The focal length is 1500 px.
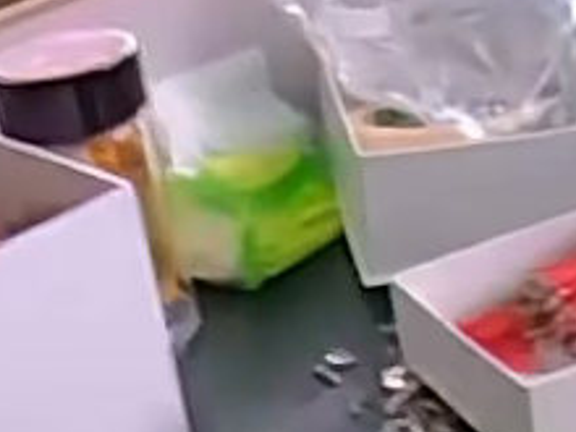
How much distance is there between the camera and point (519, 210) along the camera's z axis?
0.68 m

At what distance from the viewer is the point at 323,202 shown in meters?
0.76

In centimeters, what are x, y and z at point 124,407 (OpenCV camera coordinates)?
(-6.1, 7.2, 57.9)

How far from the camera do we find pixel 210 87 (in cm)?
80.7

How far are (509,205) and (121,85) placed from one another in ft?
0.59

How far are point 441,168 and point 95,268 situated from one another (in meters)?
0.18

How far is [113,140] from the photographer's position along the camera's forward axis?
25.68 inches

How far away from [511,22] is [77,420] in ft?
1.13

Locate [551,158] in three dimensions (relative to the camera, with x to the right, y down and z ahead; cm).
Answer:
(11.8, -2.6, 66.9)

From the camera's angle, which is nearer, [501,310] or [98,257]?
[98,257]

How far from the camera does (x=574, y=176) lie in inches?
26.50

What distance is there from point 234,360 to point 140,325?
10.7cm

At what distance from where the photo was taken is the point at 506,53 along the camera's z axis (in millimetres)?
787

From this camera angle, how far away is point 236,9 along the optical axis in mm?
808

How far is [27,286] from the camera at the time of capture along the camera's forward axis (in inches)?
21.11

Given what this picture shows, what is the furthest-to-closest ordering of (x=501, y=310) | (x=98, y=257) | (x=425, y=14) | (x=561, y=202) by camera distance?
(x=425, y=14) > (x=561, y=202) > (x=501, y=310) > (x=98, y=257)

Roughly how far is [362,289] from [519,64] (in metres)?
0.17

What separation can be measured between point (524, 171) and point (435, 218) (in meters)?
0.04

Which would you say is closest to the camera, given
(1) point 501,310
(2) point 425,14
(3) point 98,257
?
(3) point 98,257

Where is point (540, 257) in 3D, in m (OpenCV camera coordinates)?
(0.105, 0.018, 0.620)

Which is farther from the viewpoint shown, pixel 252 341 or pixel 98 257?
pixel 252 341

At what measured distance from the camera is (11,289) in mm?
533
